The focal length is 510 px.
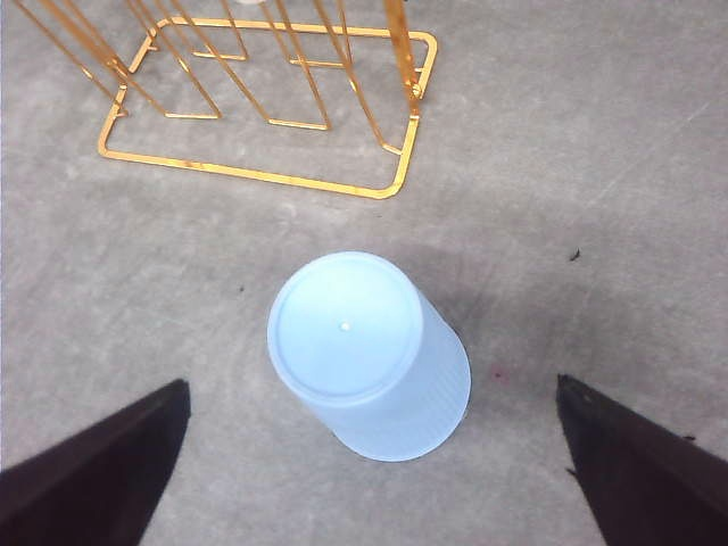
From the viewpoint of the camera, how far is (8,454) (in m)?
0.304

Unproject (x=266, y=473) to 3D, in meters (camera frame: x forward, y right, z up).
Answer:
(0.272, -0.056, -0.107)

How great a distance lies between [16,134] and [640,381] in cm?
46.1

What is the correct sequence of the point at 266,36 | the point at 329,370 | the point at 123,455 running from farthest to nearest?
the point at 266,36, the point at 329,370, the point at 123,455

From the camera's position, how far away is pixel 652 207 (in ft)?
0.931

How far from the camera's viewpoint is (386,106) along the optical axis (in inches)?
13.46

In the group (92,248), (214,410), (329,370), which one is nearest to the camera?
(329,370)

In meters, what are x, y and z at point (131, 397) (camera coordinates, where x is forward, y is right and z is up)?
(0.302, -0.142, -0.074)

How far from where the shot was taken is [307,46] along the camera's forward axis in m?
0.374

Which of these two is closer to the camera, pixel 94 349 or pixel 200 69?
pixel 94 349

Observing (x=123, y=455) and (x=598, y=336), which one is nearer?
(x=123, y=455)

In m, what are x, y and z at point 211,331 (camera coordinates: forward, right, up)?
(0.308, -0.097, -0.036)

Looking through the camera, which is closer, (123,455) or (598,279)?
(123,455)

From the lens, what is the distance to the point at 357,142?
336 millimetres

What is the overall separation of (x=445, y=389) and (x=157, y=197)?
0.242 metres

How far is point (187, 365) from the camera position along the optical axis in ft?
0.994

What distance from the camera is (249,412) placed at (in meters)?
0.286

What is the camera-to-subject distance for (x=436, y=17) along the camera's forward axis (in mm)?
361

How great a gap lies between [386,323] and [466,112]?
7.89 inches

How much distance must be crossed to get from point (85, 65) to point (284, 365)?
362 millimetres

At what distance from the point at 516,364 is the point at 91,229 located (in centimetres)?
29.0

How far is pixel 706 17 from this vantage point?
32.0 centimetres

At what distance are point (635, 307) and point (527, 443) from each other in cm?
9.0
